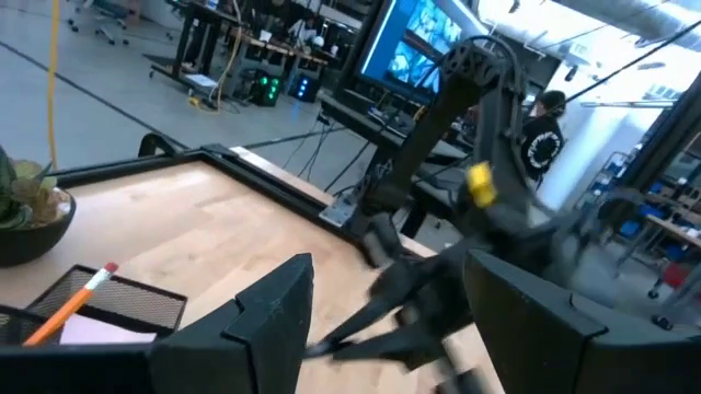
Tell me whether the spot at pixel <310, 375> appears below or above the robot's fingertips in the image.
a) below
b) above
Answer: a
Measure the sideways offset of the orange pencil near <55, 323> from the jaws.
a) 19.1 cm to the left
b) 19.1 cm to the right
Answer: a
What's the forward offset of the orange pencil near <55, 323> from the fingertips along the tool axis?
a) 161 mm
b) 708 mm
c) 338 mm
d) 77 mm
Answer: d
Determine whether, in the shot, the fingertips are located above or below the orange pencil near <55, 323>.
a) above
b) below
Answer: a
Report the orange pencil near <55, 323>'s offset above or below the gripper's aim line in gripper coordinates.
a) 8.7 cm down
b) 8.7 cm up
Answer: a
